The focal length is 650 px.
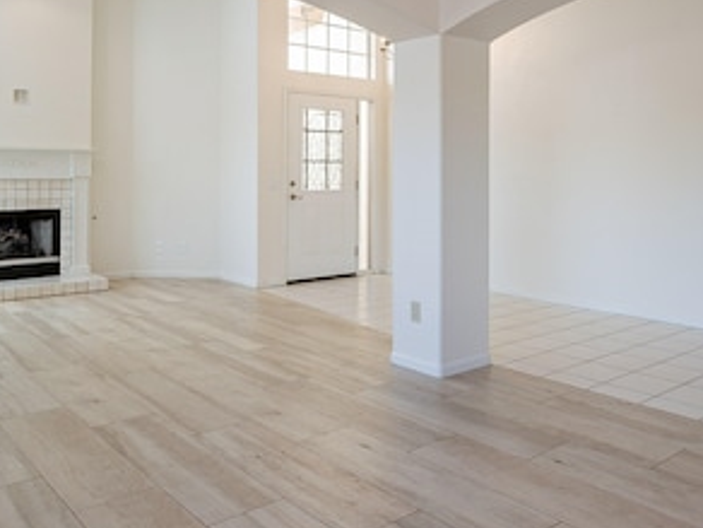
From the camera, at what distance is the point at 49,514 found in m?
2.73

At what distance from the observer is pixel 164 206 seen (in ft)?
26.3

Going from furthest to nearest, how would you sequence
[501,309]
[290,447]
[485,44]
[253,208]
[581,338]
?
[253,208], [501,309], [581,338], [485,44], [290,447]

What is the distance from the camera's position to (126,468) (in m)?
3.09

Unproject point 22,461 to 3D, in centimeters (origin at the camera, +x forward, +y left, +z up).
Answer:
(321, 139, -82)

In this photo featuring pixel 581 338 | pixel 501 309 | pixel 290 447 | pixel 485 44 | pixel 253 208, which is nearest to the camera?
pixel 290 447

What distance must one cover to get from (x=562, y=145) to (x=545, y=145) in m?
0.20

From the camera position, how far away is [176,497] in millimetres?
2807

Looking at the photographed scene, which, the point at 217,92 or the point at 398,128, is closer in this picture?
the point at 398,128

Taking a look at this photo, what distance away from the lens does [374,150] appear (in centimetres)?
827

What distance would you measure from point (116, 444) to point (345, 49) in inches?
227

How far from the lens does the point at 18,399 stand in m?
4.05

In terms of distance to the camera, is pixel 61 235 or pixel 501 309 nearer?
pixel 501 309

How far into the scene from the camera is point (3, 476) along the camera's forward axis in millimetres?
3080

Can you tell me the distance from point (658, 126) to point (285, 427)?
12.6ft

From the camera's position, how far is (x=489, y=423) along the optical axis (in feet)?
11.1

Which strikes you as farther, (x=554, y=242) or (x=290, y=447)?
(x=554, y=242)

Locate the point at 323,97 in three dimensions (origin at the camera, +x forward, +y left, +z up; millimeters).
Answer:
(7631, 296, 1987)

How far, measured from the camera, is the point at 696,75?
15.8 feet

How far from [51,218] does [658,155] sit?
20.4 feet

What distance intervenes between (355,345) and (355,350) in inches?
5.3

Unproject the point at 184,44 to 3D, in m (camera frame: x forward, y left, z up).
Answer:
(7.74, 1.93, 2.61)

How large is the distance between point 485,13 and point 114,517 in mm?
3047
